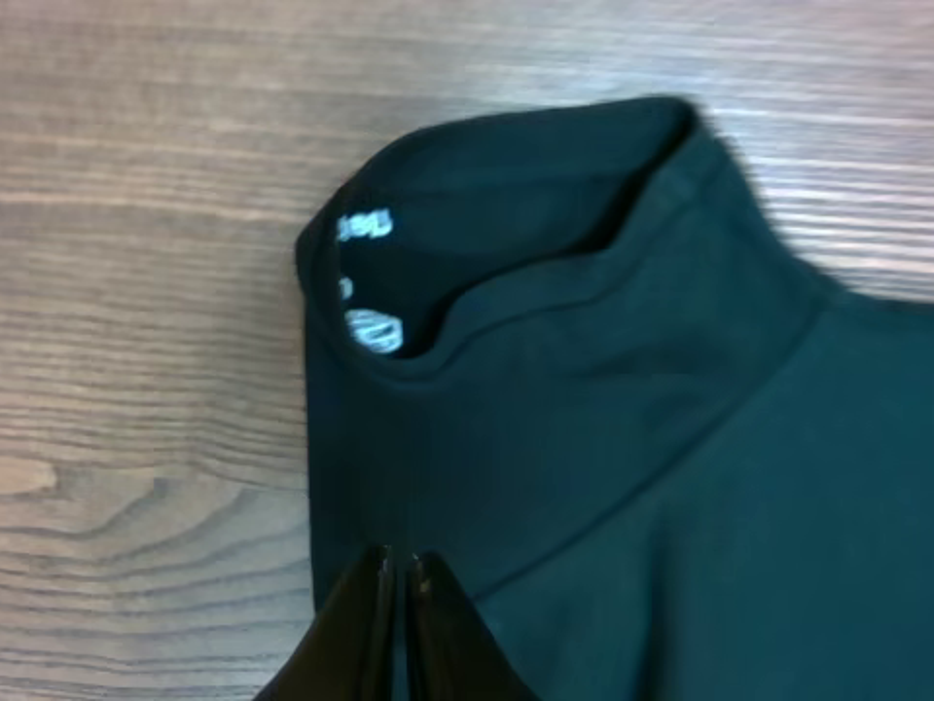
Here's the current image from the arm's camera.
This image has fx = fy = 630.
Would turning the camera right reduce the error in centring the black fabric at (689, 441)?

Yes.

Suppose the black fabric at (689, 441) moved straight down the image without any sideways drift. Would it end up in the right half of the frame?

Yes.

